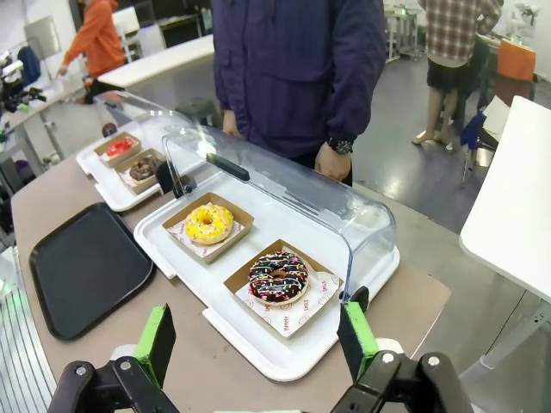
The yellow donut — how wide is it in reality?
9.5 cm
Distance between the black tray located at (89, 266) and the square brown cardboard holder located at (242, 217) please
35.0 cm
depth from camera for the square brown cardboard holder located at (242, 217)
60.3 cm
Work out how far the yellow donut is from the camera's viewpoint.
60.3 cm
